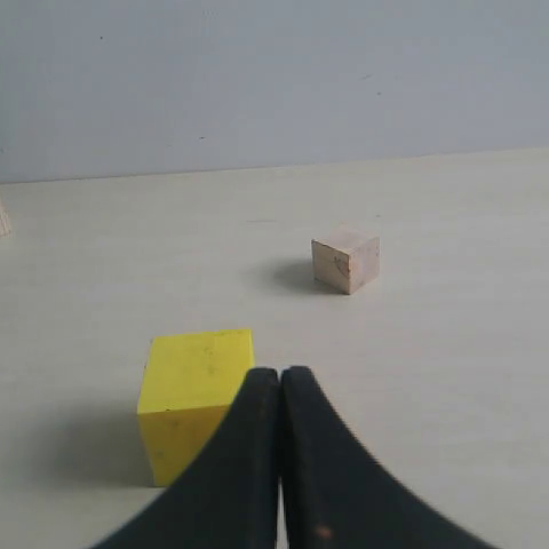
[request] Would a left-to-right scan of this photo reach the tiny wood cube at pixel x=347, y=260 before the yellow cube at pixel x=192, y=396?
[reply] no
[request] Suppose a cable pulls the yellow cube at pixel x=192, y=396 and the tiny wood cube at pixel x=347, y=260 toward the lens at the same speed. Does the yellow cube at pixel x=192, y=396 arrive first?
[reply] yes
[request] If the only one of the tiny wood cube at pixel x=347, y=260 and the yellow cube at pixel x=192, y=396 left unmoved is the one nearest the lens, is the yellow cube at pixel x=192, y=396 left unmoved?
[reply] yes
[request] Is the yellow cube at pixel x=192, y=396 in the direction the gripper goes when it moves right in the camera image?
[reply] no
